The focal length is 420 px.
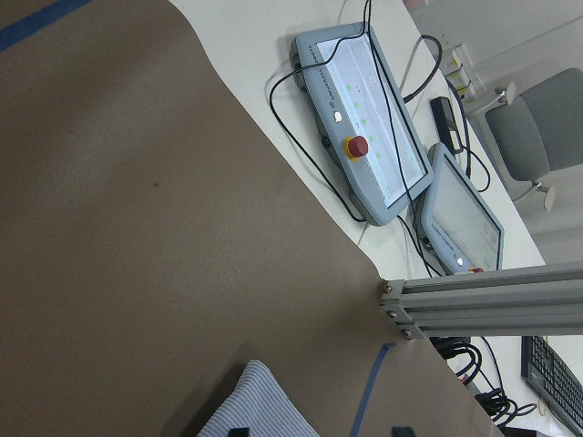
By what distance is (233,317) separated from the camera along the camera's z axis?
1.044ft

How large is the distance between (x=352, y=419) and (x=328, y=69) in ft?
1.48

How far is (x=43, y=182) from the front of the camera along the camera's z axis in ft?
0.80

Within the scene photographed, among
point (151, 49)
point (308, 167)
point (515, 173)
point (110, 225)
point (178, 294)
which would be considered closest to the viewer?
point (110, 225)

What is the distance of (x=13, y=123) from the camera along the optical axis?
0.786 feet

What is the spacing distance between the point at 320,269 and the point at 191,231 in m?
0.14

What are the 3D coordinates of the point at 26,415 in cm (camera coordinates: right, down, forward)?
(-13.6, 10.0, 21.6)

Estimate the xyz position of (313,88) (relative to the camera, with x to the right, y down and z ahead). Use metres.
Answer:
(0.030, -0.180, 0.575)

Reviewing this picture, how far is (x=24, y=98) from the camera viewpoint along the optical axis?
246 millimetres

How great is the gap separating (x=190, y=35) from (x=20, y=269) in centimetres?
21.8

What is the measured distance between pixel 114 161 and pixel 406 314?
0.31 meters

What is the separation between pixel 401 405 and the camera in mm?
442

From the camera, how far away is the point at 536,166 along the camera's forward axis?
2.05 meters

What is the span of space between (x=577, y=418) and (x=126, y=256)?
1.31 m

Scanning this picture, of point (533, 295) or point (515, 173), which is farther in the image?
point (515, 173)

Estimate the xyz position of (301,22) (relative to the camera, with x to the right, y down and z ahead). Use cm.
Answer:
(1.5, -29.8, 63.4)

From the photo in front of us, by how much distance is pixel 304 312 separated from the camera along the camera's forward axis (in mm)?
371

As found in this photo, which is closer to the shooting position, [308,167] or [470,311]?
[470,311]

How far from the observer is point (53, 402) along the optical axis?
0.740ft

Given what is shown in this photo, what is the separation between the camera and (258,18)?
1.855 ft

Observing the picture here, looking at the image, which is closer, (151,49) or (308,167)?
(151,49)

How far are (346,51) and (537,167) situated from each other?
1795 mm

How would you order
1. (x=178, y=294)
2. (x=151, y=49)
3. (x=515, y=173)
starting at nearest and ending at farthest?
(x=178, y=294) < (x=151, y=49) < (x=515, y=173)
